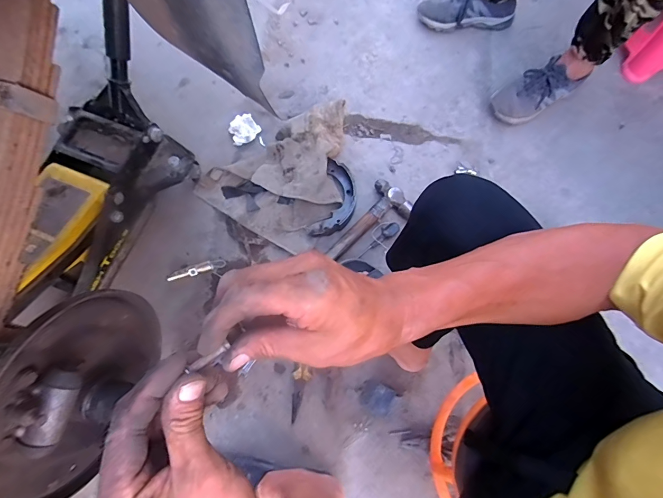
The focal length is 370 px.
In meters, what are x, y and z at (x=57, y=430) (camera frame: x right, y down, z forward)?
(-0.252, 0.168, 0.344)

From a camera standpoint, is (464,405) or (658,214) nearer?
(464,405)

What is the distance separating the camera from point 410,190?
93.2 centimetres

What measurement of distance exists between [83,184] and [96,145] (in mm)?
97

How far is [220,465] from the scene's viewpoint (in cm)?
22.2

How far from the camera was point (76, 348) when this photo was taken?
401 millimetres

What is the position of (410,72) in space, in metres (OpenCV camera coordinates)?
(0.222, -0.493, 1.024)

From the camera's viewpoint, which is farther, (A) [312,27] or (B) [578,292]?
(A) [312,27]

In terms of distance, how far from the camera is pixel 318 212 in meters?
0.889

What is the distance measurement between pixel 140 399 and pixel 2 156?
0.305 m

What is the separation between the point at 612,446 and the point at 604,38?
2.663ft

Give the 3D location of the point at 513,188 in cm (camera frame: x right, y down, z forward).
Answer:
(46.7, -15.5, 92.4)

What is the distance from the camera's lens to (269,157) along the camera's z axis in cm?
93.4

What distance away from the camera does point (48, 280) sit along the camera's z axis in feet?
2.411

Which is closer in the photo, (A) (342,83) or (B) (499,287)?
(B) (499,287)

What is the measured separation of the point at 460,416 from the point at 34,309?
0.946m

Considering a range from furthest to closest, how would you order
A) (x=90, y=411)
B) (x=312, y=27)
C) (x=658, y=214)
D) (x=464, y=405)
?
(x=312, y=27), (x=658, y=214), (x=464, y=405), (x=90, y=411)

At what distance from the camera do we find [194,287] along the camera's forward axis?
85.5 cm

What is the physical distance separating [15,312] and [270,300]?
0.703m

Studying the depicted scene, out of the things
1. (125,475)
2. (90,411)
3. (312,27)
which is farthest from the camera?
(312,27)

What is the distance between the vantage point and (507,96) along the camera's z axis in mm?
904

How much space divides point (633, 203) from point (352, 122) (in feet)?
2.427

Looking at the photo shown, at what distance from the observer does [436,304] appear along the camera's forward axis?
27.5 cm
